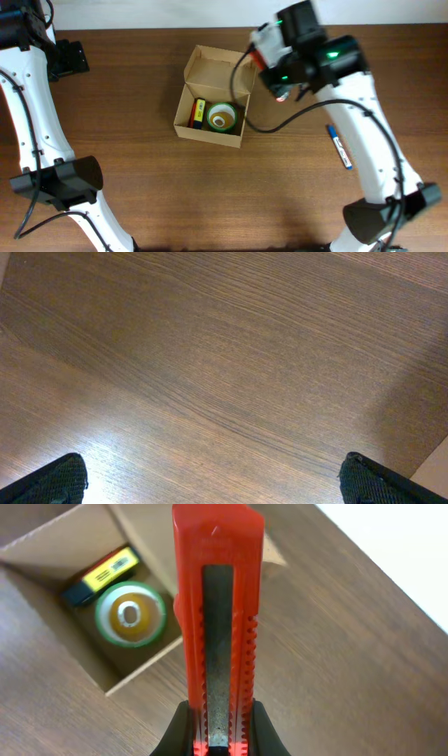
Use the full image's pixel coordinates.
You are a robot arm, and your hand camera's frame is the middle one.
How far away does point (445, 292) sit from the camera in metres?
0.325

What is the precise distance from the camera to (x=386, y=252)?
1.080ft

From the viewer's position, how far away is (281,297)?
0.349 m

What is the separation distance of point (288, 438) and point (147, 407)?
206mm

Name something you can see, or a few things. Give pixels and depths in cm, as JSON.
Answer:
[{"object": "table", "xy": [216, 348], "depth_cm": 36.5}]

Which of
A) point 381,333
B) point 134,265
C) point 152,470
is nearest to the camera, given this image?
point 381,333

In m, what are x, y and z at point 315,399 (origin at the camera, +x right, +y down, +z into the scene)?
(0.122, 0.029, 0.355)

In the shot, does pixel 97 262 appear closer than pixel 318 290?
No

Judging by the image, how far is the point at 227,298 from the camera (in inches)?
14.07

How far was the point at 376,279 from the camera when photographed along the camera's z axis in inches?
13.11

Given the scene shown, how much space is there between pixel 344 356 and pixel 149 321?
0.890 feet

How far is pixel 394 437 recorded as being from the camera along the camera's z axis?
0.347m

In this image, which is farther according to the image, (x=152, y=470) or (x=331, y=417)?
(x=152, y=470)

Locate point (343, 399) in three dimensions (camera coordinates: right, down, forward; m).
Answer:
(0.158, 0.029, 0.351)

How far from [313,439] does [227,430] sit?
118 mm

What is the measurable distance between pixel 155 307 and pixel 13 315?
0.771 ft

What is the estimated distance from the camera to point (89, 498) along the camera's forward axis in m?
0.411

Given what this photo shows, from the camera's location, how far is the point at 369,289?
0.335 m
